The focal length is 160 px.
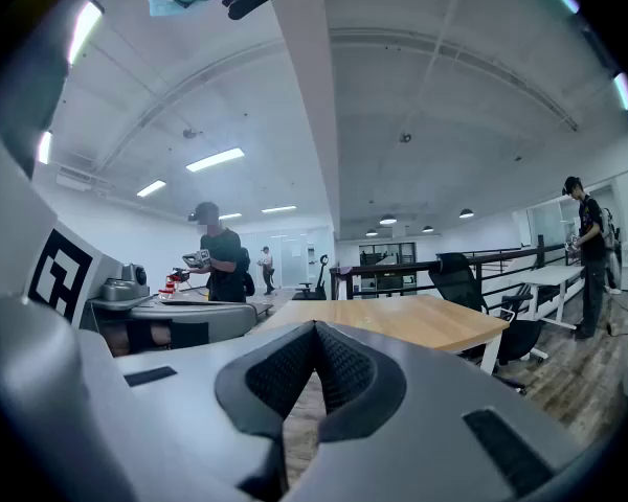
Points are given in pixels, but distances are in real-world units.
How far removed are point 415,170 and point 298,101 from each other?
3.304 metres

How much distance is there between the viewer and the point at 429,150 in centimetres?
267.9

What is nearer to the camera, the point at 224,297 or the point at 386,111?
the point at 224,297

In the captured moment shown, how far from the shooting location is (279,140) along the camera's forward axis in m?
2.895

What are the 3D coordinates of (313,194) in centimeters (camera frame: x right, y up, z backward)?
(-2.2, 191.6, -510.2)

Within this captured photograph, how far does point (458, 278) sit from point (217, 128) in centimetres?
430.0

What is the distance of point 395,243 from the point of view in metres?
6.335

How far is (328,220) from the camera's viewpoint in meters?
6.216

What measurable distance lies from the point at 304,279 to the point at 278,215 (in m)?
2.772

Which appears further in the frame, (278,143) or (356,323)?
(278,143)

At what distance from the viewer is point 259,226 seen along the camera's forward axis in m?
6.276

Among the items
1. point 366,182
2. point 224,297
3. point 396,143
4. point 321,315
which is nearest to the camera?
point 321,315

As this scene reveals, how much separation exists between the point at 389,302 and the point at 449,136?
145.13 inches

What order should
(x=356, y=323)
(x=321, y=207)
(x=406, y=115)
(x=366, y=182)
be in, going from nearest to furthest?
1. (x=356, y=323)
2. (x=406, y=115)
3. (x=366, y=182)
4. (x=321, y=207)

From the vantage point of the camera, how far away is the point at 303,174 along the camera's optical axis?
4101mm

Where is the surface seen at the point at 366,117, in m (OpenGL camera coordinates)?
(0.920, 2.346, -2.182)

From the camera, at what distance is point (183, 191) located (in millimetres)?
4124

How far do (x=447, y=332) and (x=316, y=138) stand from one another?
1.658 m

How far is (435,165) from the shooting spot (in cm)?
313.0

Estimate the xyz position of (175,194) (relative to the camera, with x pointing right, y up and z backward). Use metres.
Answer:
(-4.640, 1.867, -4.113)

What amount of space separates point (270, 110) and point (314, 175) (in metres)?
2.175

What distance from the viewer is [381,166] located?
3.487 metres

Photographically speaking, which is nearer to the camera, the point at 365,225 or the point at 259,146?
the point at 259,146
